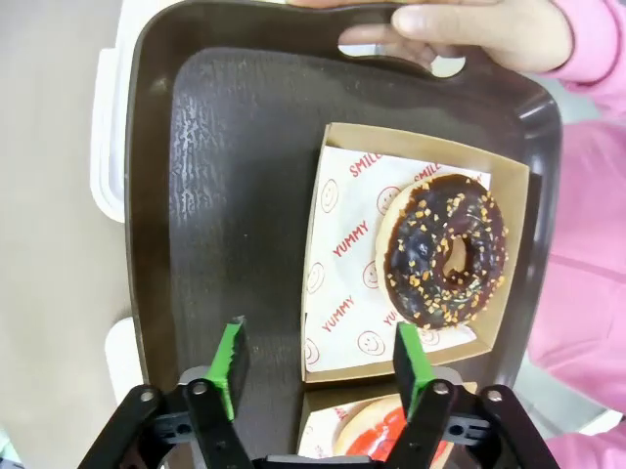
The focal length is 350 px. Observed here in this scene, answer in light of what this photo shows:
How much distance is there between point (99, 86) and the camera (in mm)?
280

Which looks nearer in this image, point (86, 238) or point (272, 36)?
point (272, 36)

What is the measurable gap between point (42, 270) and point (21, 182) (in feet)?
0.349

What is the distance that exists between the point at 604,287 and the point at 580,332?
81 mm

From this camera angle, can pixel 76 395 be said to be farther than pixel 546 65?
Yes

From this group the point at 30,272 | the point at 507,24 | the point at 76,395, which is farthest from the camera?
the point at 76,395

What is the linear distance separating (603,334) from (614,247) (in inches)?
4.98

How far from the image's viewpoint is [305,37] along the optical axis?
0.556ft

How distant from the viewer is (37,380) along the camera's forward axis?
351 millimetres

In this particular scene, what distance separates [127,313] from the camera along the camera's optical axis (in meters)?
0.368

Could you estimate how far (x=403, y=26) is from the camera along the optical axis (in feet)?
0.490

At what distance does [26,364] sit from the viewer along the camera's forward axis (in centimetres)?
34.4

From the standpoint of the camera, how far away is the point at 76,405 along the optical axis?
1.223 ft

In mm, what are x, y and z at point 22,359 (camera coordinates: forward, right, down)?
(341, -391, 157)

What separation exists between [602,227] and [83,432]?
806 millimetres

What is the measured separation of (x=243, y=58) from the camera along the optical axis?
0.172 m

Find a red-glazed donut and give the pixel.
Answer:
(367,435)

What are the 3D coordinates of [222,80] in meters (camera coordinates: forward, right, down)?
(0.173, -0.049, -0.087)
